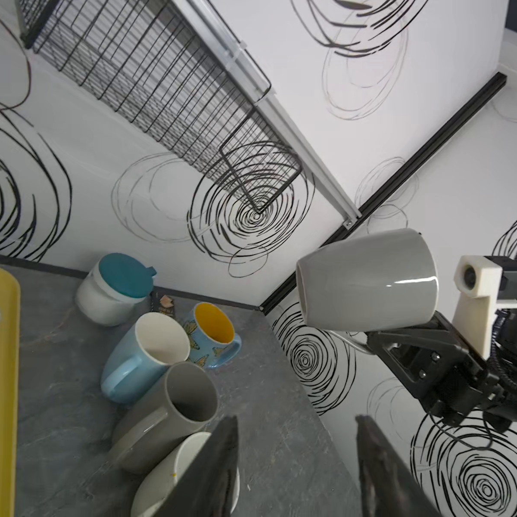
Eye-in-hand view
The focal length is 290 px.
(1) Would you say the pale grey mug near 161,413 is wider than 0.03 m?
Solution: Yep
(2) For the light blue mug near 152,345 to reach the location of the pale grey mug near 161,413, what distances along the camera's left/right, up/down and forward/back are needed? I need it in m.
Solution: right by 0.046, down by 0.051, back by 0.073
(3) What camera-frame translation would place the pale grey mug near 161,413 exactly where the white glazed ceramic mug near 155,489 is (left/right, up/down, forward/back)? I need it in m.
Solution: left by 0.000, down by 0.069, back by 0.013
